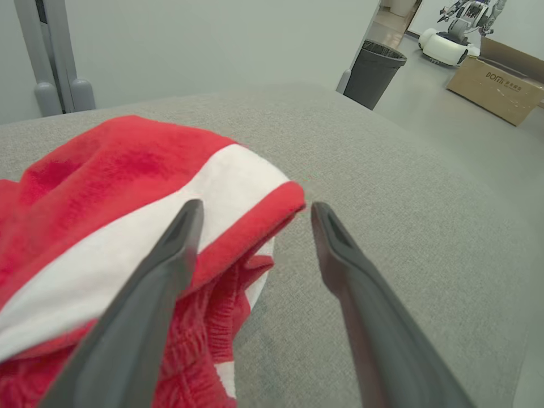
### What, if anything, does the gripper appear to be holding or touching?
Possibly touching the fabric; nothing clearly gripped

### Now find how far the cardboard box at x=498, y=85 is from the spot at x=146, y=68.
Estimated: 2713 mm.

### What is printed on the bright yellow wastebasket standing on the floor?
The wastebasket on the floor is dark grey or black rather than bright yellow, and no print is visible on it.

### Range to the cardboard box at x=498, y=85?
That's 2236 mm.

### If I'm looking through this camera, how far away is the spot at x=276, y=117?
Its depth is about 436 mm.

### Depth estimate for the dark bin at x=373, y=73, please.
1212 mm, roughly.

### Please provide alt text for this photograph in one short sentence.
Two gripper fingers extend over a grey surface beside a crumpled red and white fabric item.

